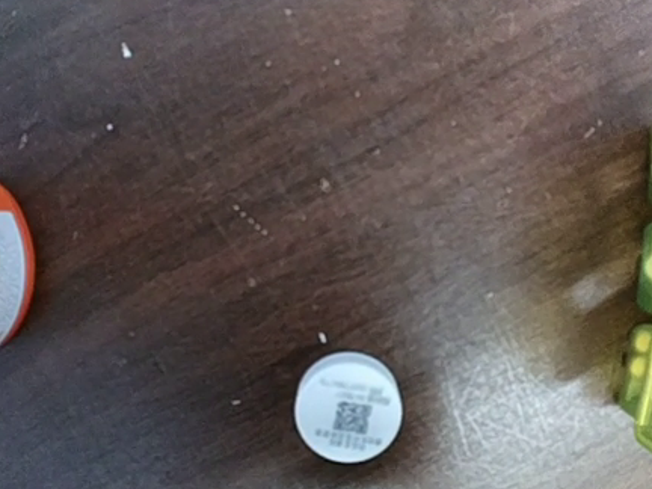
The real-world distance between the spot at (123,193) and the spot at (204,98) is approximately 3.3 cm.
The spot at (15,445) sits 12.9 cm from the camera.
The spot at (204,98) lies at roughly 12.7 cm from the camera.
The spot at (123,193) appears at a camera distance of 12.7 cm.
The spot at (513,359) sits 12.6 cm from the camera.
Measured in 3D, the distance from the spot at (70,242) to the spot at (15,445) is 6.7 cm.
